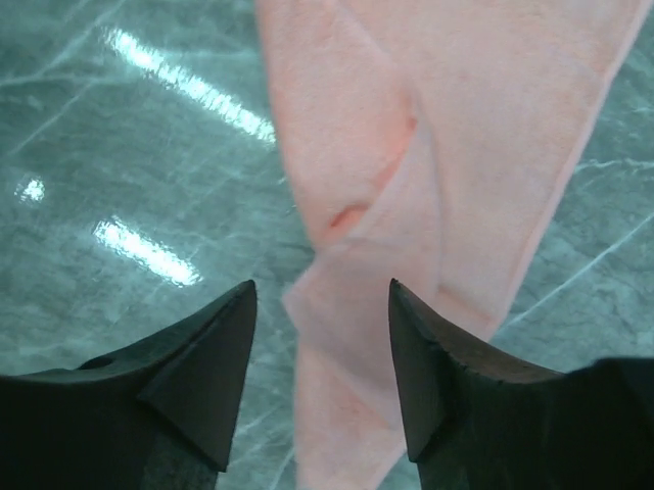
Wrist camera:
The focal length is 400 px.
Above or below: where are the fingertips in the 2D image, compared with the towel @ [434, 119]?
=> below
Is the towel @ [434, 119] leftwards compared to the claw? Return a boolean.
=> false
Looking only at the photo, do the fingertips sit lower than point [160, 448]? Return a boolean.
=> false
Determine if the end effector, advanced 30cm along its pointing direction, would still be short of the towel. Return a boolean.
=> false
